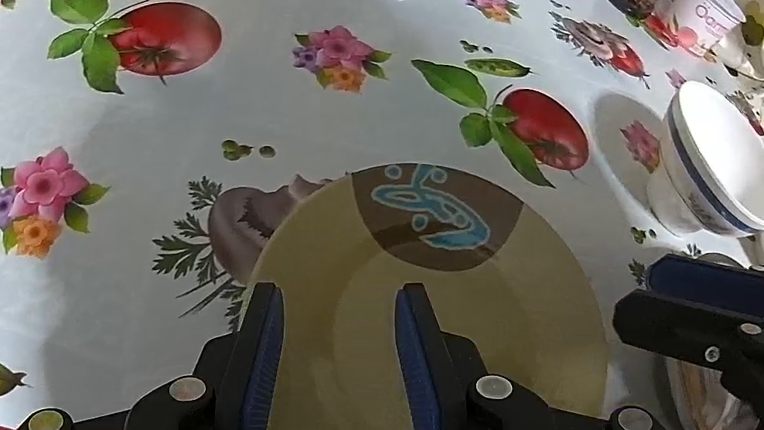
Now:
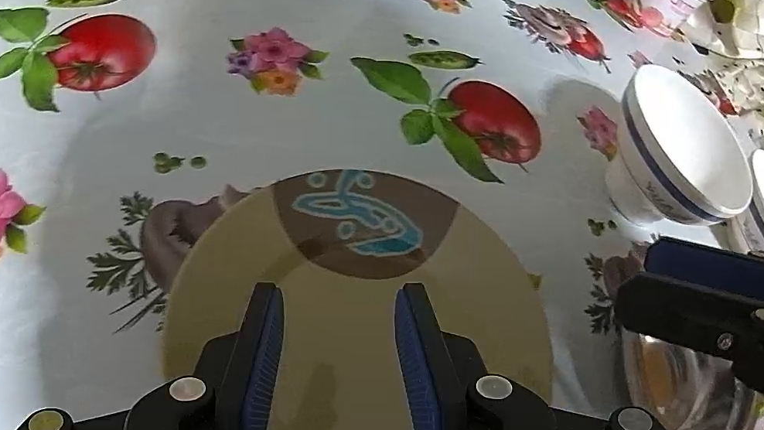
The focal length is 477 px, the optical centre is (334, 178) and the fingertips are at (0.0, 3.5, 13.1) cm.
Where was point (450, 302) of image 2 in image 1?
[513, 297]
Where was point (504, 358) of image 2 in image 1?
[564, 353]
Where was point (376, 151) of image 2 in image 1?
[438, 151]
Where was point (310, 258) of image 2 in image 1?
[385, 248]
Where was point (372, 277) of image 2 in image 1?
[443, 269]
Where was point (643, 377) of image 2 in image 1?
[685, 378]
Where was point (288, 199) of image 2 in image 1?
[366, 189]
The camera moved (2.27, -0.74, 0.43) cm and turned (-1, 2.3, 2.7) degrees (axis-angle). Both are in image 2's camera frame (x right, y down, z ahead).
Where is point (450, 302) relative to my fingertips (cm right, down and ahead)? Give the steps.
Match in image 1: (513, 297)
Lens distortion: too large to triangulate
Estimated depth ~ 18.5 cm
Right of the camera ~ 4.7 cm
Down from the camera ~ 5.0 cm
From the fingertips = (right, down, depth) - fingertips = (4.7, 5.0, 18.5) - (0.0, 3.5, 13.1) = (4.7, 1.5, 5.4) cm
Between the fingers? no
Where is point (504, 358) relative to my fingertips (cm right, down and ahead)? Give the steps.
Match in image 1: (564, 353)
Lens distortion: too large to triangulate
Estimated depth ~ 17.4 cm
Right of the camera ~ 6.8 cm
Down from the camera ~ 7.3 cm
From the fingertips = (right, down, depth) - fingertips = (6.8, 7.3, 17.4) - (0.0, 3.5, 13.1) = (6.8, 3.8, 4.3) cm
Between the fingers? no
